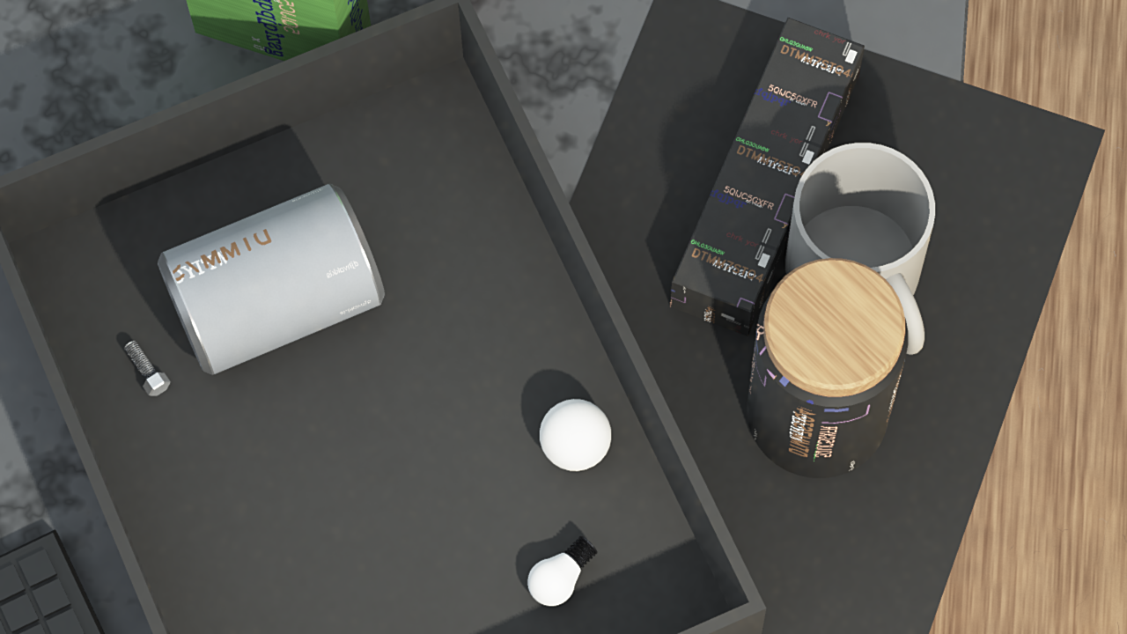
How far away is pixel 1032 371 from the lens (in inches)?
96.38

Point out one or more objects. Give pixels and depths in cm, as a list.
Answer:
- bulb (559, 573): 168.9 cm
- bolt (147, 371): 174.9 cm

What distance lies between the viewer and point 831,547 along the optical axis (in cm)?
172.1

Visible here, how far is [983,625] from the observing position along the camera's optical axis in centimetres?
237.5

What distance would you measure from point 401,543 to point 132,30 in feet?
1.180

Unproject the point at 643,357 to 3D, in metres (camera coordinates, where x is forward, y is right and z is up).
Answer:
(1.683, 0.043, -0.022)

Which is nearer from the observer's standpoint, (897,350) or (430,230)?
(897,350)

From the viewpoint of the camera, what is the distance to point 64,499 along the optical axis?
1.737 meters

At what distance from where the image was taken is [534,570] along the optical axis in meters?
1.694

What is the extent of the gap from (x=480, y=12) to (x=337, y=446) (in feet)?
0.929

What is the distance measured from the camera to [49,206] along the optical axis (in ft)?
5.806

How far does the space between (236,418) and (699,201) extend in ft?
0.969

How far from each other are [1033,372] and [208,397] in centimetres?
89.9

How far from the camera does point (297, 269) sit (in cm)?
170.4

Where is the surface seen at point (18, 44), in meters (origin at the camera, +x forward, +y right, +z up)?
(1.838, -0.324, 0.162)

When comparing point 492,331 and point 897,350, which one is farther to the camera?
point 492,331

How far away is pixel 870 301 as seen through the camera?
5.300ft
